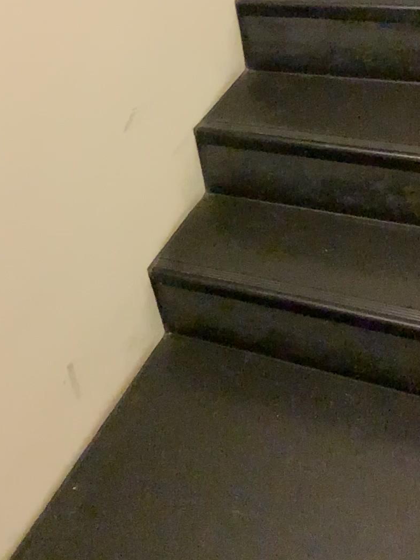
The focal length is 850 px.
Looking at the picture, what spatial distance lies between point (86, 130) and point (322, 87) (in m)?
0.61

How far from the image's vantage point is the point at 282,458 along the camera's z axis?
1532mm

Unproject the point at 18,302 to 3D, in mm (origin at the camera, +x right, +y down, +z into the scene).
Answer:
(-308, 36, 1375)

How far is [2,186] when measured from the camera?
1284 millimetres

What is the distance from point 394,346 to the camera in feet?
5.03

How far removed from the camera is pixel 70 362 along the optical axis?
1.54 metres

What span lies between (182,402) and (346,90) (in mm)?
737

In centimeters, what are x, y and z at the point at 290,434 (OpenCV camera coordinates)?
(14, 28, 157)

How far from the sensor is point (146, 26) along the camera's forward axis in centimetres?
154

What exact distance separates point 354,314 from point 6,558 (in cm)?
72

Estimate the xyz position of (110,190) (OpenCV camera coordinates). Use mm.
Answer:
(-183, -163, 1547)

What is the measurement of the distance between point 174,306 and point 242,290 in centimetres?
17

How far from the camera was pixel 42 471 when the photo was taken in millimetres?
1519

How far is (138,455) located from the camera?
1.60 metres

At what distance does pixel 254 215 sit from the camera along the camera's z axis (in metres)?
1.78

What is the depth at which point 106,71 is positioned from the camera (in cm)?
146
